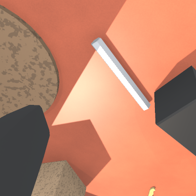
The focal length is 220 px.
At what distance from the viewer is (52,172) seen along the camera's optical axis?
228 mm

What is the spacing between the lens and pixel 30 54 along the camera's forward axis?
15.5 cm

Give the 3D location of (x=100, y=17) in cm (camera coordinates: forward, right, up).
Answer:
(13.3, 0.2, 5.0)

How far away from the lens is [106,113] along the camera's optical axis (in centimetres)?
18.4

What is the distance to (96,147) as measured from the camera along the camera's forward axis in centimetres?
21.4

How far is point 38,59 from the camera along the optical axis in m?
0.16

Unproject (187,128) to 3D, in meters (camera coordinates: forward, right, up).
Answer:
(0.130, 0.056, -0.019)

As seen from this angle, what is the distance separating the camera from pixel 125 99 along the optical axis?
0.17 metres

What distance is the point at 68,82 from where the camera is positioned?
17.0 centimetres

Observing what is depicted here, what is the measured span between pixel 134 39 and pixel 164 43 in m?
0.02

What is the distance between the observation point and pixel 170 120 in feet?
0.42

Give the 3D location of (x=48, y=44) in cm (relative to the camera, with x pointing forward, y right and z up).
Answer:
(15.2, -3.2, 3.6)

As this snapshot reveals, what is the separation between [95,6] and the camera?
0.427 ft
